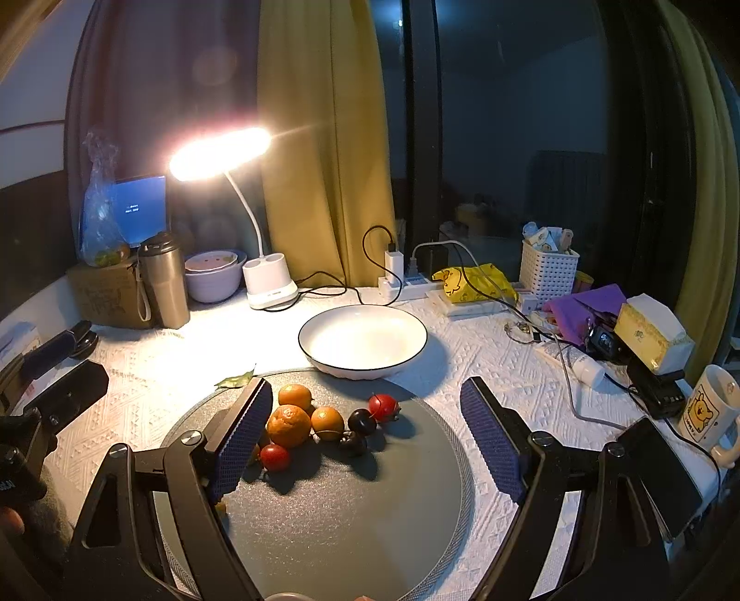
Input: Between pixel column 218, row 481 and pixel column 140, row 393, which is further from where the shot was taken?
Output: pixel column 140, row 393
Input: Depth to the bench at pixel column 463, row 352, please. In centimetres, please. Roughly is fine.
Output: ~39 centimetres
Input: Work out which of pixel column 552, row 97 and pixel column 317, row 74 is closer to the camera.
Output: pixel column 317, row 74
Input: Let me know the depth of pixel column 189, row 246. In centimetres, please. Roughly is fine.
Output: ~57 centimetres
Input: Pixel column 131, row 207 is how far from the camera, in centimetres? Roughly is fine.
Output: ~45 centimetres
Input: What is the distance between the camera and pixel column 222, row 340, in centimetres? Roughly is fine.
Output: ~42 centimetres
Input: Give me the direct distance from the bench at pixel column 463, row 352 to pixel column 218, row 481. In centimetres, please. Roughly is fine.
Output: ~38 centimetres
